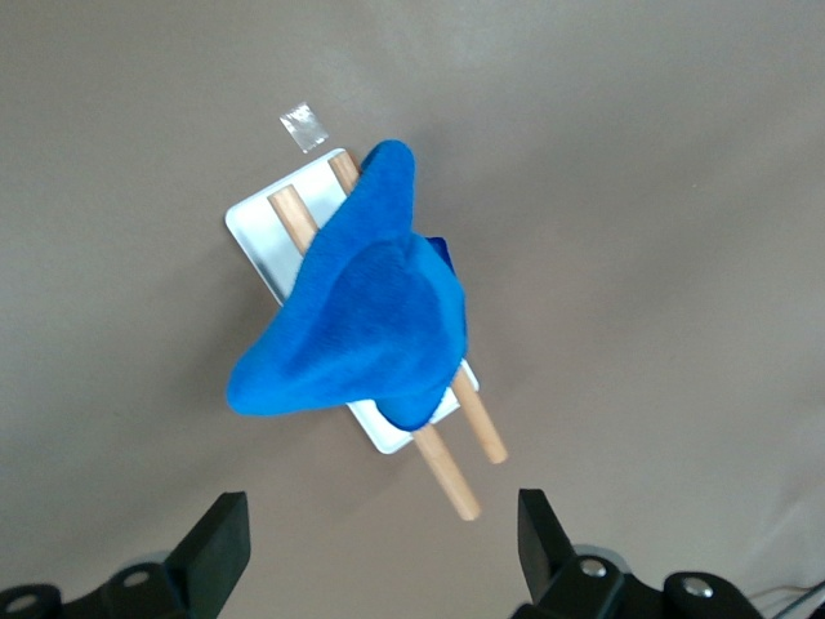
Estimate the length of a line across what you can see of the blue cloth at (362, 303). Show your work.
Physical size ~ 9.9 cm
Edge pixels: (301, 266), (459, 363)
Size in pixels = sqrt((459 - 301)**2 + (363 - 266)**2) = 185 px
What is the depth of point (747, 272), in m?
0.548
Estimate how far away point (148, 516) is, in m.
0.385
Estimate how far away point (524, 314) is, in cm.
46.2
